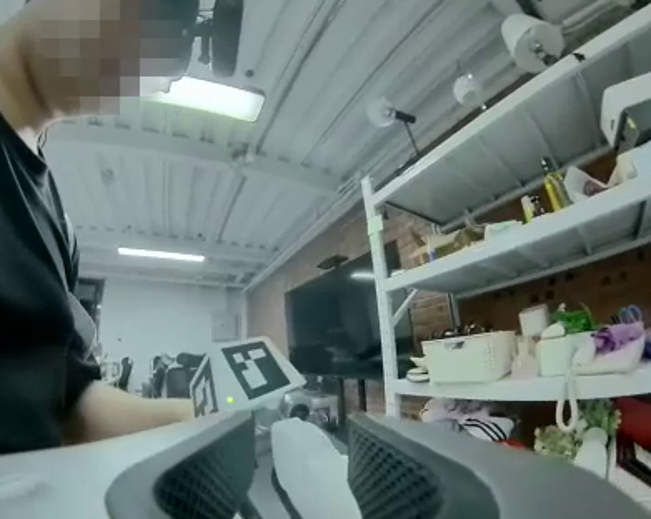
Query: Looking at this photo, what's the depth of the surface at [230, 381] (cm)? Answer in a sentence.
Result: The distance from the camera to the surface at [230, 381] is 16.8 cm.
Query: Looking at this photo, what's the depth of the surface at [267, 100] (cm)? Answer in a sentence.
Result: The distance from the camera to the surface at [267, 100] is 165.0 cm.
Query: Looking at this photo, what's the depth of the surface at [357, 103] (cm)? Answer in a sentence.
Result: The distance from the camera to the surface at [357, 103] is 175.4 cm.
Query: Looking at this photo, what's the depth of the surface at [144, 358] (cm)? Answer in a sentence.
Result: The distance from the camera to the surface at [144, 358] is 365.7 cm.
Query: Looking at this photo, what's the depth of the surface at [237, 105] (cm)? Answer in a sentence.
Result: The distance from the camera to the surface at [237, 105] is 127.7 cm.
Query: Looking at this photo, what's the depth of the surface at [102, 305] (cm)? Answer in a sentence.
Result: The distance from the camera to the surface at [102, 305] is 356.0 cm.
